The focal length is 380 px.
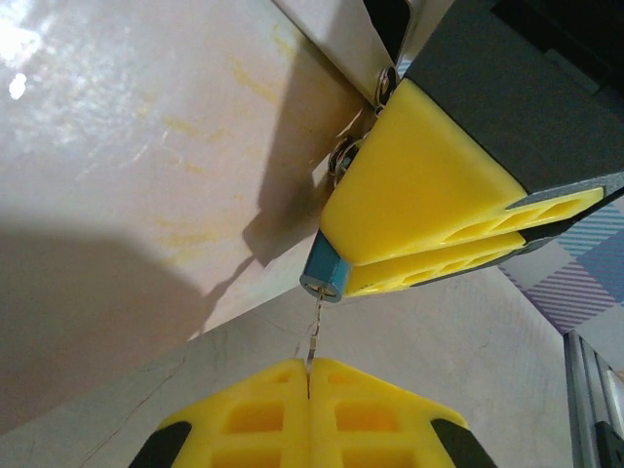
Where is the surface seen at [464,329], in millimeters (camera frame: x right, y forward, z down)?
(159, 382, 94)

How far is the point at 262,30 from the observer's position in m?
0.068

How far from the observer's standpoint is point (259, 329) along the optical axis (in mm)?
226

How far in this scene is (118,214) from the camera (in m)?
0.067

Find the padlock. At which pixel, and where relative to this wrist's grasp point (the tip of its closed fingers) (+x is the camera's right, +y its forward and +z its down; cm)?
(324, 274), offset (0.3, -0.2, -2.6)

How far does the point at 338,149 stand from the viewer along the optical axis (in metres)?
0.111

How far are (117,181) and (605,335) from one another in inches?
29.30

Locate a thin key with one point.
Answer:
(312, 341)

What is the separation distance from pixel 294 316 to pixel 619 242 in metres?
0.562

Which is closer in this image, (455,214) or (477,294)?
(455,214)

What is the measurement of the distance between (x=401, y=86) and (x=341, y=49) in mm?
16

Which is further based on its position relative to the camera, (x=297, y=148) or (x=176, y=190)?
(x=297, y=148)

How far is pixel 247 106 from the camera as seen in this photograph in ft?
0.248

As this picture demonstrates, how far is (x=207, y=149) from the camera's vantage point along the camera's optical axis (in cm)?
7.3

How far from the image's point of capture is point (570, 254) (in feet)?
1.942

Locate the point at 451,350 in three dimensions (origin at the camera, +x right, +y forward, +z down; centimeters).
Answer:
(13.0, 34.1, 10.3)

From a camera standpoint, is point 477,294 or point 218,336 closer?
point 218,336

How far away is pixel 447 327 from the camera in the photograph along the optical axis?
1.195 feet

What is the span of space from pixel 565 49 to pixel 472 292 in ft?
1.349
